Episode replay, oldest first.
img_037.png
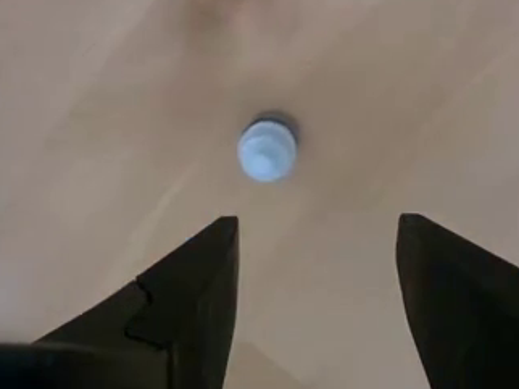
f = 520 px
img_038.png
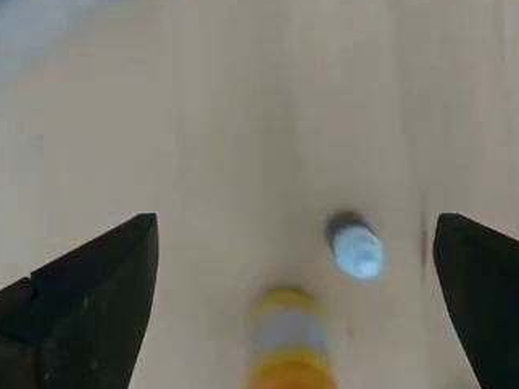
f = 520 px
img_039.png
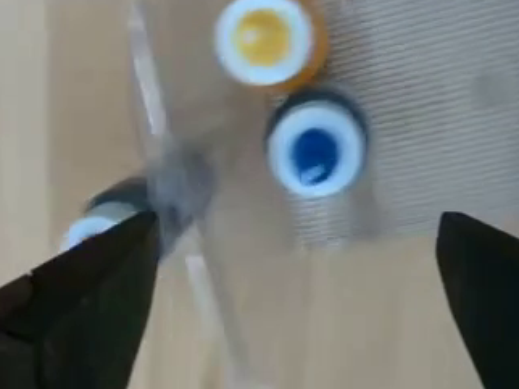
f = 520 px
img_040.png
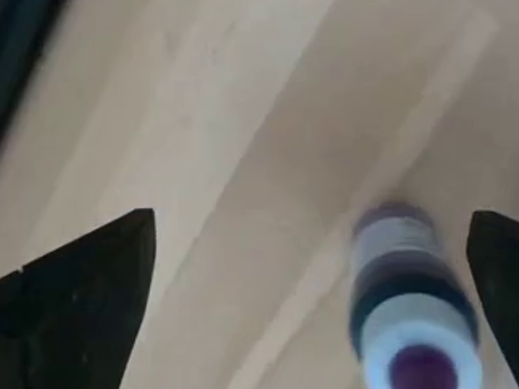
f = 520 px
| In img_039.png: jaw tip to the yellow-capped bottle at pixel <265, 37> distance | 6.5 centimeters |
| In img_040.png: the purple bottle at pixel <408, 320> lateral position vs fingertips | Right by 2.7 centimeters |
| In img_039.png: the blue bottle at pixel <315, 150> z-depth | 15.7 centimeters |
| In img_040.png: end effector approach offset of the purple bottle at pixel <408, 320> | 0.8 centimeters |
